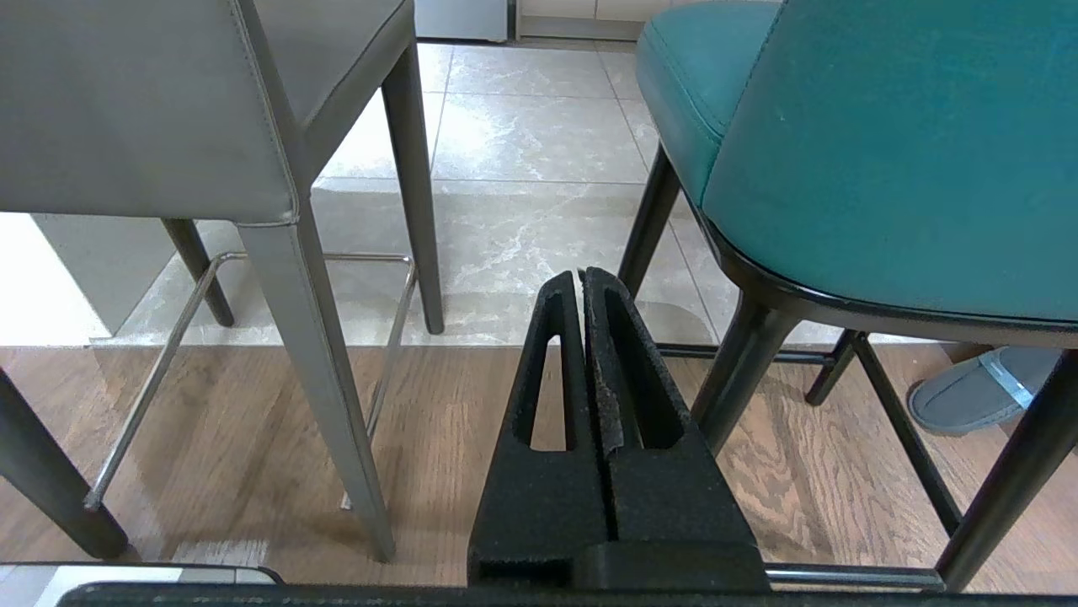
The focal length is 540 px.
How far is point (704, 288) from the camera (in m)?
1.111
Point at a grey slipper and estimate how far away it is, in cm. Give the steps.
Pixel: (981, 388)
Edges: (975, 356), (1001, 423)
Size in pixels = sqrt((1001 - 975)^2 + (423 - 356)^2) = 72 px
Real size ≈ 10.6 cm
Depth = focal length * real size / size in pixels = 540 * 10.6 / 72 = 79.5 cm
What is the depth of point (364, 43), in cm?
48.3
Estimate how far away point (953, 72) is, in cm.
20.6
